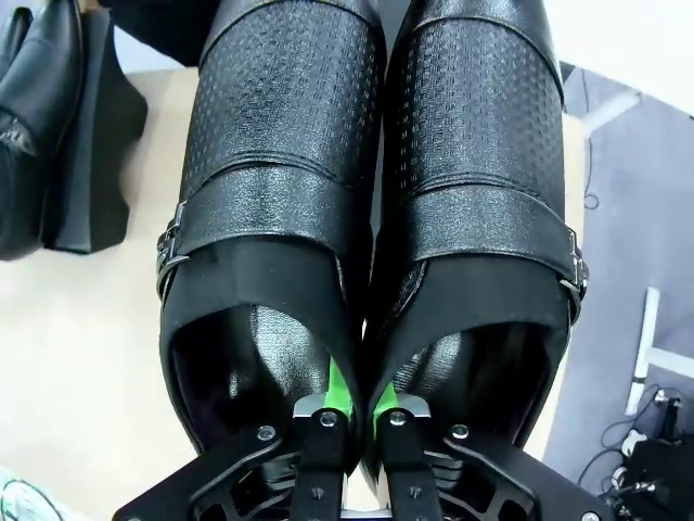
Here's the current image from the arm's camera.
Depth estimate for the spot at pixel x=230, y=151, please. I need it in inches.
4.6 inches
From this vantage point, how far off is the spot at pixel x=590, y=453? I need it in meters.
1.165 meters
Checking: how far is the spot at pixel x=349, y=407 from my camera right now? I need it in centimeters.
10.7 centimeters
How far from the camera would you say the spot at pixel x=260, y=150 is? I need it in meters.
0.115 meters
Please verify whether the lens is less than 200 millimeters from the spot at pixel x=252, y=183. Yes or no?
Yes
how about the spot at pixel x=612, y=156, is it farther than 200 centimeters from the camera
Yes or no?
No
